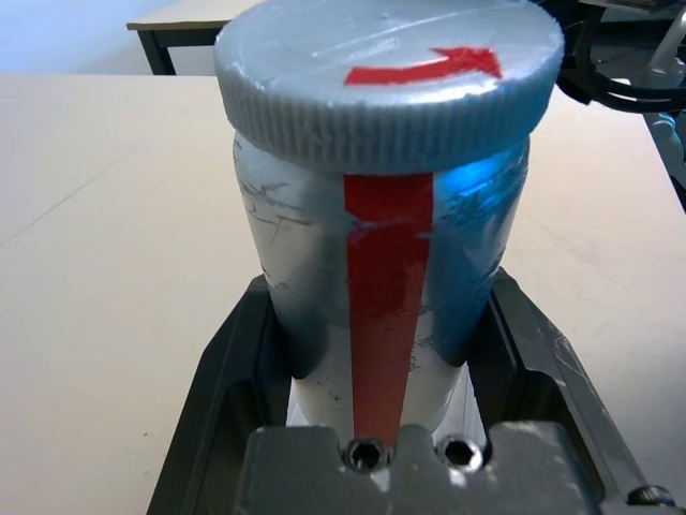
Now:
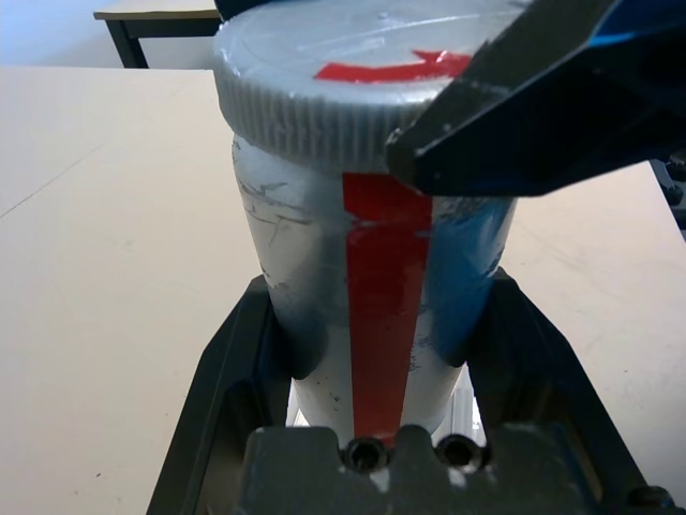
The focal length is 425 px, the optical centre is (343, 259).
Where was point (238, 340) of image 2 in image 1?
on the gripper
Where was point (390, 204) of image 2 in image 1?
on the gripper
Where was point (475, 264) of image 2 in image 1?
on the gripper
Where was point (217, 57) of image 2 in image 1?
on the gripper
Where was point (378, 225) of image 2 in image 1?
on the gripper
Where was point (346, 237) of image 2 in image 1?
on the gripper
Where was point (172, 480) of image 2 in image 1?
on the gripper
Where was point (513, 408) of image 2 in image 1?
on the gripper
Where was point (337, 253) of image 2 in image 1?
on the gripper
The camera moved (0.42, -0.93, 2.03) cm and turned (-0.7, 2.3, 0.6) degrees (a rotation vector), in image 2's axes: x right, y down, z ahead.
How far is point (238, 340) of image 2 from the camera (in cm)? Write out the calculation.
Match in image 1: it moves with the camera, so can't triangulate
Depth: about 8.6 cm
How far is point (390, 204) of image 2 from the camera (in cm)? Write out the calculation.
Match in image 1: it moves with the camera, so can't triangulate
Depth: about 6.0 cm
